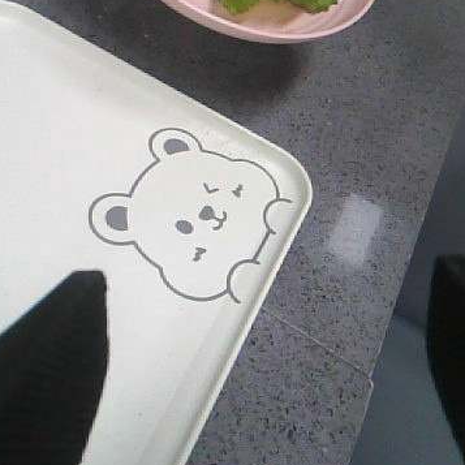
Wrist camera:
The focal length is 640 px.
Relative to my fingertips, how far to the side is the tray at column 26, row 158? Roughly is fine. Answer: The off-center distance of the tray at column 26, row 158 from the gripper centerline is 13 cm left.
How far in front of the tool tip does the tray at column 26, row 158 sit along the approach axis, ignoring sideways offset? Roughly is fine. Answer: Along the gripper's pointing direction, the tray at column 26, row 158 lies ahead of the fingertips by 24 cm.
